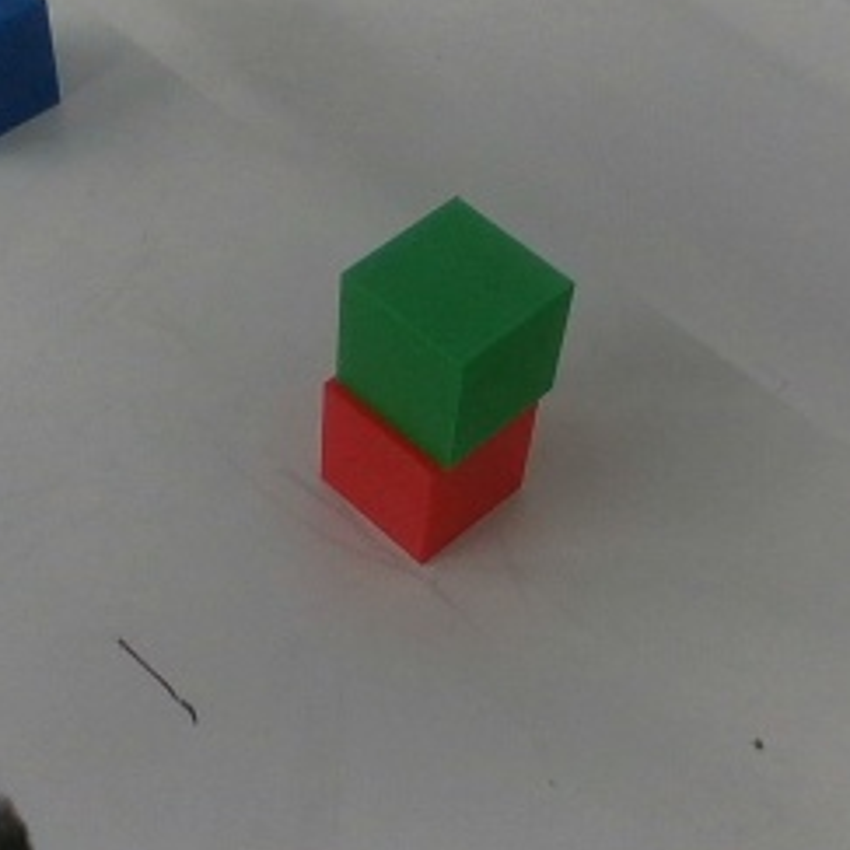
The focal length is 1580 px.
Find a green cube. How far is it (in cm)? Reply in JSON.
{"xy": [452, 295], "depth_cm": 45.6}
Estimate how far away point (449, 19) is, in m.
0.69
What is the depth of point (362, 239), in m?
0.61
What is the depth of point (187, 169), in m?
0.62
